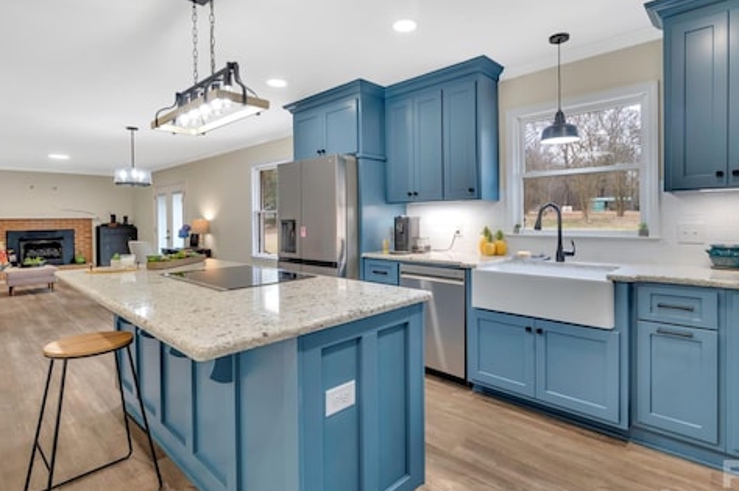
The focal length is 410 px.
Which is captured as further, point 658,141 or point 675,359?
point 658,141

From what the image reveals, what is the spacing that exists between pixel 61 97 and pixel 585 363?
4.90 meters

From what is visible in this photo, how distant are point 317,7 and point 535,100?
5.94 ft

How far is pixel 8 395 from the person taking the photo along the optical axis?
10.5 feet

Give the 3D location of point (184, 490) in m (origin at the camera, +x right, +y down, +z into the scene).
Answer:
(-0.85, 1.12, 2.02)

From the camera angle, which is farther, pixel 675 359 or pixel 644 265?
pixel 644 265

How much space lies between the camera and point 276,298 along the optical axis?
1716mm

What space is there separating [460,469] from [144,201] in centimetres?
1002

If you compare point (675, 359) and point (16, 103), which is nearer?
point (675, 359)

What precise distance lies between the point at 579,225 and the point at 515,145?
2.62ft

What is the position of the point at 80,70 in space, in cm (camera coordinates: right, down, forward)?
(-228, -139, 326)

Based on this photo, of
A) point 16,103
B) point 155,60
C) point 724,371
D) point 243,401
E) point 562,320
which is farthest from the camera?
point 16,103

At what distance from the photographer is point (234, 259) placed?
6.85 m

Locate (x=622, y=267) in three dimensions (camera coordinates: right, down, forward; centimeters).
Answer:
(164, 13, 261)

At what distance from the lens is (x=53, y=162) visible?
27.1ft

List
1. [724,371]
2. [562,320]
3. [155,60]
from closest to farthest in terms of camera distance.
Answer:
[724,371] → [562,320] → [155,60]

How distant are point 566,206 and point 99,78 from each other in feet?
12.9

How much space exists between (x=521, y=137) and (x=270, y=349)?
8.80 feet

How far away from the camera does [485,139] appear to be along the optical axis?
319cm

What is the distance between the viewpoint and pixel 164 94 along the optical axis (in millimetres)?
3895

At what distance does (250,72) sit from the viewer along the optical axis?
3.29 metres

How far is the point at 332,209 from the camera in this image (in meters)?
3.60

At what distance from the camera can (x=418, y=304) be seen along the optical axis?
1.78 m
